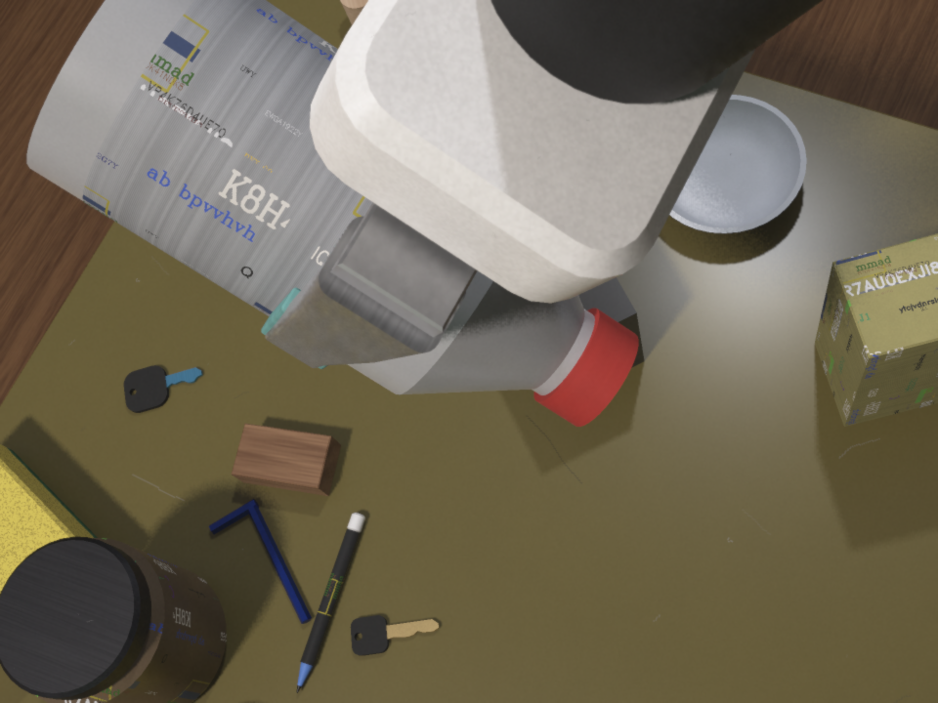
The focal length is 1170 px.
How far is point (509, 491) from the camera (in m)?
0.595
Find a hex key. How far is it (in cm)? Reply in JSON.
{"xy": [271, 551], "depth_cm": 60.3}
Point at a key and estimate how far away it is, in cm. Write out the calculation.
Pixel: (153, 387)
Opposite edges: (125, 395), (202, 373)
Apparent span = sqrt((202 - 125)^2 + (395 - 373)^2) = 80 px
True span ≈ 4.7 cm
Depth = focal length * true span / apparent span = 1170 * 4.7 / 80 = 68.7 cm
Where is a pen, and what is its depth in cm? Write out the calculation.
Pixel: (330, 597)
Opposite edges: (296, 692), (359, 514)
Apparent span = sqrt((359 - 296)^2 + (692 - 514)^2) = 189 px
True span ≈ 9.3 cm
Depth = focal length * true span / apparent span = 1170 * 9.3 / 189 = 57.6 cm
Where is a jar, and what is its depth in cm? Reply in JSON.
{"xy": [108, 626], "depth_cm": 50.7}
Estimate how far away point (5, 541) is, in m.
0.596
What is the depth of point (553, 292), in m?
0.170
